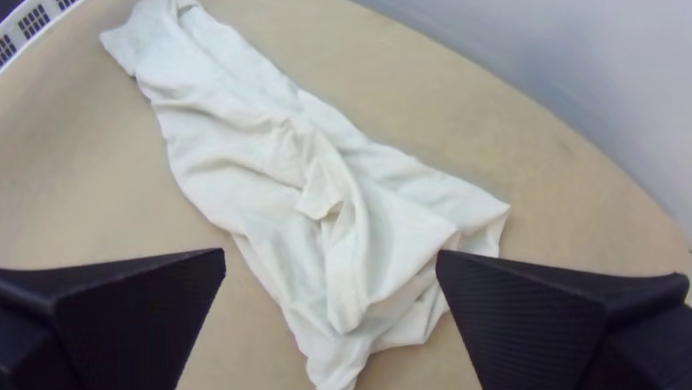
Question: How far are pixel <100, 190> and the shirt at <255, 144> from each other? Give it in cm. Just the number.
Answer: 19.4

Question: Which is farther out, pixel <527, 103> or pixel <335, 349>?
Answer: pixel <527, 103>

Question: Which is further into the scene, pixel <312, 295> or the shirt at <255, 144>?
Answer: shirt at <255, 144>

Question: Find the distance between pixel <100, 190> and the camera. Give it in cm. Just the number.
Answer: 30.5

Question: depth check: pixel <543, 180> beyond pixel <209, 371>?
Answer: Yes.

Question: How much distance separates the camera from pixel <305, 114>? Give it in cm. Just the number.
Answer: 34.3

